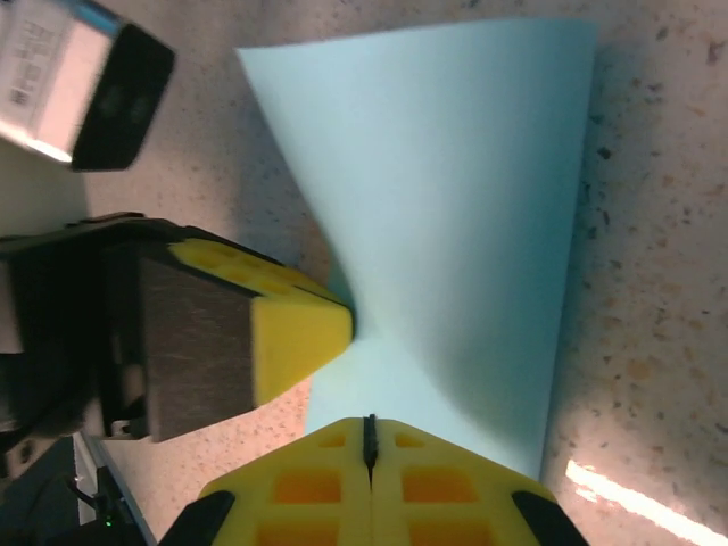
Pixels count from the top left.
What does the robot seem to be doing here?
It seems to be handling or folding a sheet of light blue paper with yellow-tipped grippers.
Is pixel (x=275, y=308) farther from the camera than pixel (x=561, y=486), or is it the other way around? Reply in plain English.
It's pixel (x=275, y=308).
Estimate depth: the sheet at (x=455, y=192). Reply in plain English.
It's 11.9 cm away.
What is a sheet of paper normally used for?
Writing, drawing or folding
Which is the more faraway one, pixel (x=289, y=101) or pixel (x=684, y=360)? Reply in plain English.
That's pixel (x=289, y=101).
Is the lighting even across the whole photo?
No, there is a bright streak of light at the lower right while other areas are in shadow.
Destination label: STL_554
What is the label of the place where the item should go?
The destination label is STL_554.
